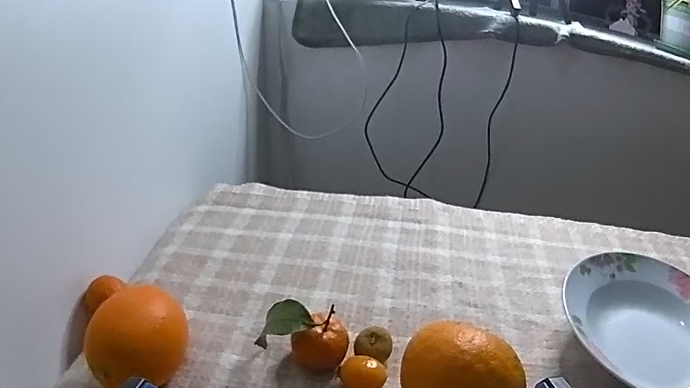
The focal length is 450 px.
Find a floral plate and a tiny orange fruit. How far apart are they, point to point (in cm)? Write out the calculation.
Floral plate: pixel (650, 322), depth ≈ 32.1 cm
Tiny orange fruit: pixel (360, 375), depth ≈ 27.0 cm
Difference across the image ≈ 25.2 cm
Depth difference = 32.1 − 27.0 = 5.1 cm
Straight-line distance = √(difference across the image² + depth difference²) = √(25.2² + 5.1²) = 25.7 cm
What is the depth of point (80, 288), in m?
0.311
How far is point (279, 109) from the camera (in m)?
0.738
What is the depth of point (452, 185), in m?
0.754
